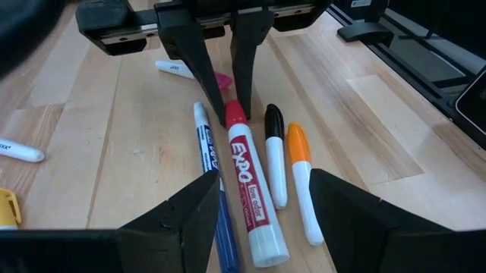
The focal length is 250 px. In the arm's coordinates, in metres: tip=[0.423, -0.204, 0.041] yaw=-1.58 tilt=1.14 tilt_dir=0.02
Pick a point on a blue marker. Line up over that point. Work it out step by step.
Blue marker: pixel (225, 239)
Where the gripper would land: (268, 214)
Error right in the picture ≈ -0.023 m
Error up in the picture ≈ -0.009 m
Picture right, in the arm's axes = (cos(yaw), sin(yaw)) = (cos(-1.58), sin(-1.58)) = (-0.009, -1.000)
Picture up, in the arm's axes = (-sin(yaw), cos(yaw)) = (1.000, -0.009)
Move = error right × picture right + error up × picture up = -0.023 × (-0.009, -1.000) + (-0.009) × (1.000, -0.009) = (-0.009, 0.023) m
New position = tip + move = (0.423, -0.204) + (-0.009, 0.023) = (0.414, -0.181) m
Length of the move = √((-0.009)² + 0.023²) = 0.025 m
Already lined up (within 0.02 m)? 0.025 ≥ 0.02, so no
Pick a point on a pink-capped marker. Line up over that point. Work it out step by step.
Pink-capped marker: pixel (176, 68)
Where the gripper would land: (268, 214)
Error right in the picture ≈ -0.079 m
Error up in the picture ≈ 0.159 m
Picture right, in the arm's axes = (cos(yaw), sin(yaw)) = (cos(-1.58), sin(-1.58)) = (-0.009, -1.000)
Picture up, in the arm's axes = (-sin(yaw), cos(yaw)) = (1.000, -0.009)
Move = error right × picture right + error up × picture up = -0.079 × (-0.009, -1.000) + 0.159 × (1.000, -0.009) = (0.160, 0.078) m
New position = tip + move = (0.423, -0.204) + (0.160, 0.078) = (0.583, -0.126) m
Length of the move = √(0.160² + 0.078²) = 0.178 m
Already lined up (within 0.02 m)? 0.178 ≥ 0.02, so no
